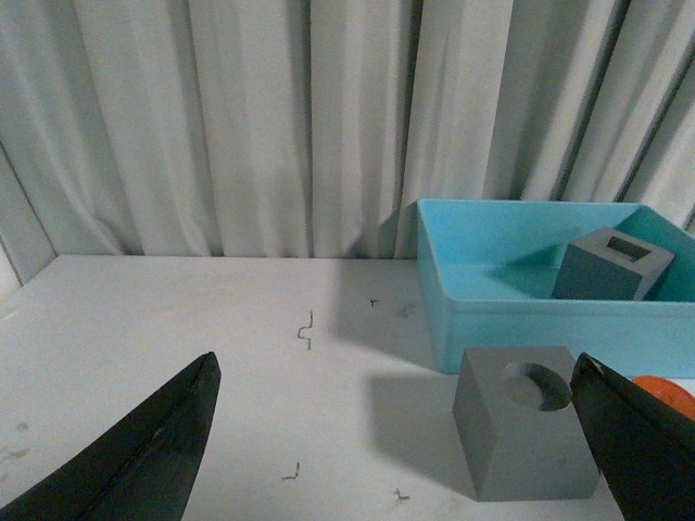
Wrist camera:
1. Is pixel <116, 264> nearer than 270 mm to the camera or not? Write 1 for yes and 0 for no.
0
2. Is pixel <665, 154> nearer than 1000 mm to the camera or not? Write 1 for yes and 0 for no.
1
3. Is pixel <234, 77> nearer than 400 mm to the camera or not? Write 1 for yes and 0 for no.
0
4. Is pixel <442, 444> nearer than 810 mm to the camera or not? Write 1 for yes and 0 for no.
1
